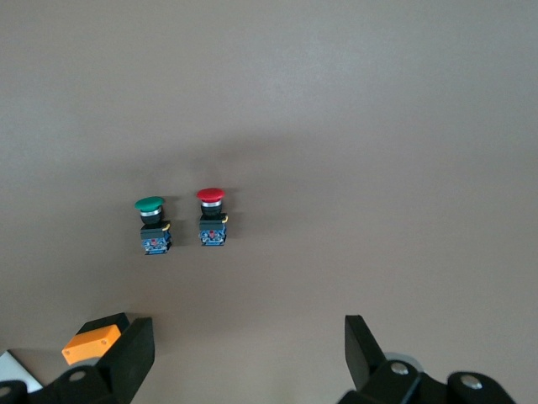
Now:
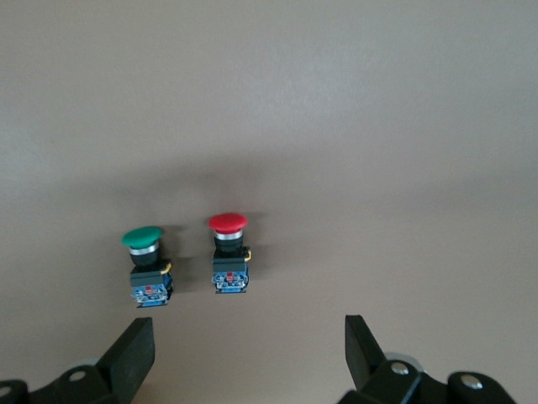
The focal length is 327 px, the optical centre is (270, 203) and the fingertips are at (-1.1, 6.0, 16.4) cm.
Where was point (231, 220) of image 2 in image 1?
[213, 193]
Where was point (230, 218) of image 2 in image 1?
[213, 191]
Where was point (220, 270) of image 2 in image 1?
[205, 229]
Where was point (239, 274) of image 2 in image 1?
[218, 232]
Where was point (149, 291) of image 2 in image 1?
[154, 243]
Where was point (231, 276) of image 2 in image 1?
[213, 233]
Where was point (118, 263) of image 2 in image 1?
[131, 222]
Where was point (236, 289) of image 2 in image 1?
[216, 243]
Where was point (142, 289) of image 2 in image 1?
[149, 241]
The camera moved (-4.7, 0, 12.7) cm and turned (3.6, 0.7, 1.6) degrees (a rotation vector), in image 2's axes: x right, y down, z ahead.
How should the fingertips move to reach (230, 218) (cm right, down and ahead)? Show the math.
Match in image 1: (213, 191)
Lens distortion: small, but the point shifts too little to triangulate reliably
Depth by eye: about 33.5 cm
Right of the camera = (x - centre x) * depth / focal length = (230 - 270) * 33.5 / 327 = -4.1 cm
Down from the camera = (y - centre y) * depth / focal length = (218 - 203) * 33.5 / 327 = 1.5 cm
Offset = (right, down, depth) - fingertips = (-4.1, 1.5, 33.5) - (-1.1, 6.0, 16.4) = (-3.0, -4.5, 17.1) cm
Between the fingers? no
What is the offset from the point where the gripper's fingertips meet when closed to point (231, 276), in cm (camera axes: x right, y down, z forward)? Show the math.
Match in image 1: (213, 233)
Lens distortion: small, but the point shifts too little to triangulate reliably
Depth by eye: about 33.6 cm
Right of the camera = (x - centre x) * depth / focal length = (231 - 270) * 33.6 / 327 = -4.0 cm
Down from the camera = (y - centre y) * depth / focal length = (276 - 203) * 33.6 / 327 = 7.5 cm
Offset = (right, down, depth) - fingertips = (-4.0, 7.5, 33.6) - (-1.1, 6.0, 16.4) = (-2.9, 1.5, 17.2) cm
Between the fingers? no
